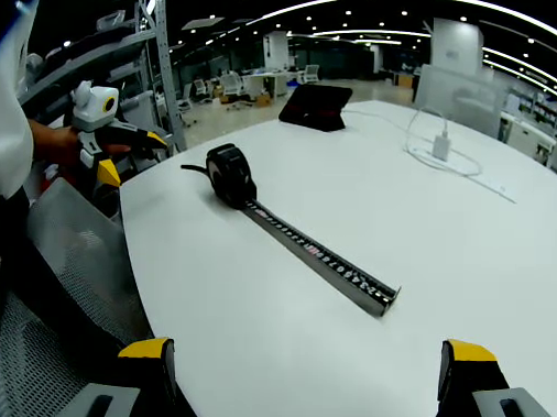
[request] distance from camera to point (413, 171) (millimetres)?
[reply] Somewhere near 379 mm.
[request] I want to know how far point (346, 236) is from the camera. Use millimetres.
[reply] Around 266 mm.
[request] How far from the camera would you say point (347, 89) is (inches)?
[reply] Somewhere near 22.2 in.
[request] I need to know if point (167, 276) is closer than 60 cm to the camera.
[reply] Yes.
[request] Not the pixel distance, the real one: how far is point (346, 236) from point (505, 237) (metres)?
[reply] Looks like 0.264 m.
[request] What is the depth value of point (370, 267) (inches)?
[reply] Maybe 8.9 in.
